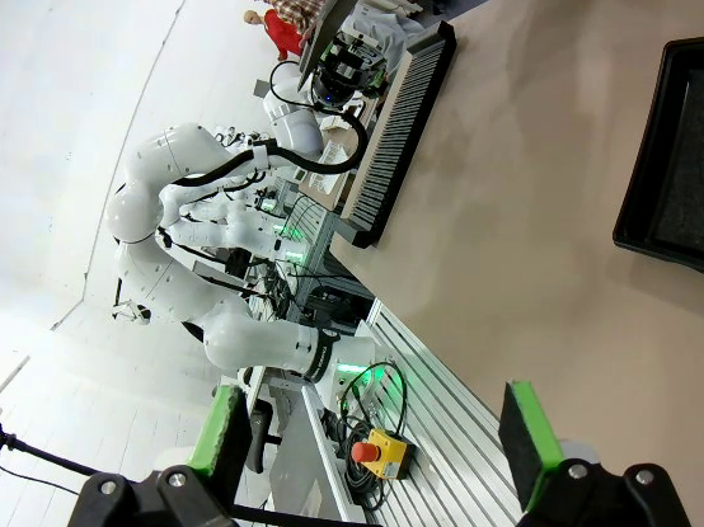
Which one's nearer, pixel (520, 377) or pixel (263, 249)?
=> The nearer one is pixel (520, 377).
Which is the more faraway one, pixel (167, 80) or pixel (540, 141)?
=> Pixel (167, 80).
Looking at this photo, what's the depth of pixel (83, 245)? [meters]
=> Somewhere near 4.79 m.
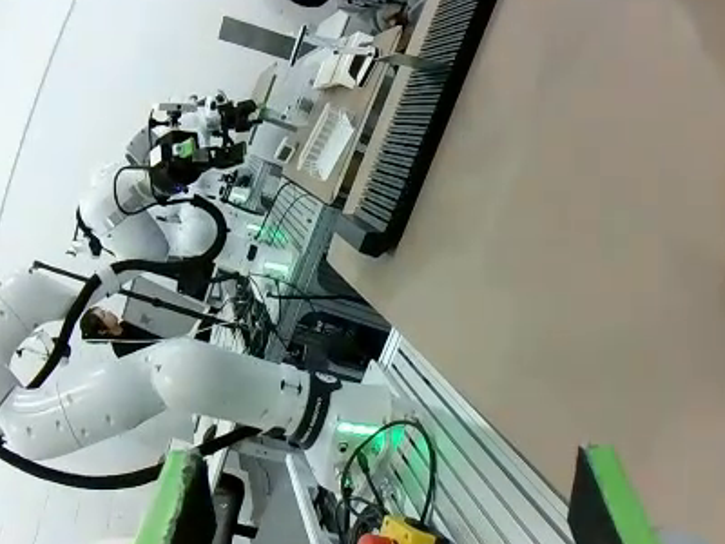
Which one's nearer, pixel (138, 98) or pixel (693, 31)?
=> The nearer one is pixel (693, 31).
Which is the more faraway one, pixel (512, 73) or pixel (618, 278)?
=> Pixel (512, 73).
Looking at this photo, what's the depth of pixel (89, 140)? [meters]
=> Somewhere near 4.83 m.
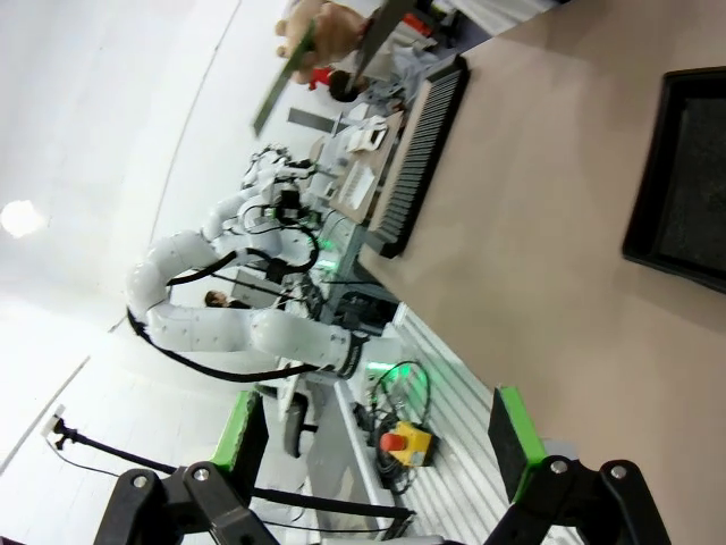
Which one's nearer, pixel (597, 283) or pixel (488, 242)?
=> The nearer one is pixel (597, 283).
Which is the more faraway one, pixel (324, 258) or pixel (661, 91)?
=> Pixel (324, 258).
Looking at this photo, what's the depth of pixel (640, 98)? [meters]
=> Somewhere near 0.34 m.
